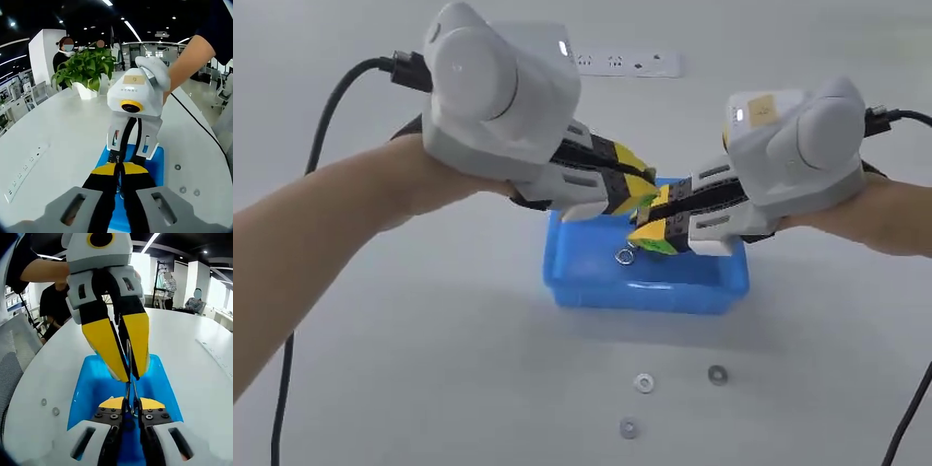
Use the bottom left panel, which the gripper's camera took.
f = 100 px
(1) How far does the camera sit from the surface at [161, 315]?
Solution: about 547 mm
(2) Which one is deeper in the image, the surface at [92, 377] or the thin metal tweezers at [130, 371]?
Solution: the surface at [92, 377]
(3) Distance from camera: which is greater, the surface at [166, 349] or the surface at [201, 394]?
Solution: the surface at [166, 349]
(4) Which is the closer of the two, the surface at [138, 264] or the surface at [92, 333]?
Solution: the surface at [92, 333]
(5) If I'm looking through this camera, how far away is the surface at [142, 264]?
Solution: about 2877 mm
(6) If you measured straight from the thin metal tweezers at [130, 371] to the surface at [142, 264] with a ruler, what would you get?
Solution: about 4443 mm
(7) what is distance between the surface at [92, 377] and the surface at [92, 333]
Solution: about 122 mm
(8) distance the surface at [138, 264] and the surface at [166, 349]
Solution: about 4255 mm
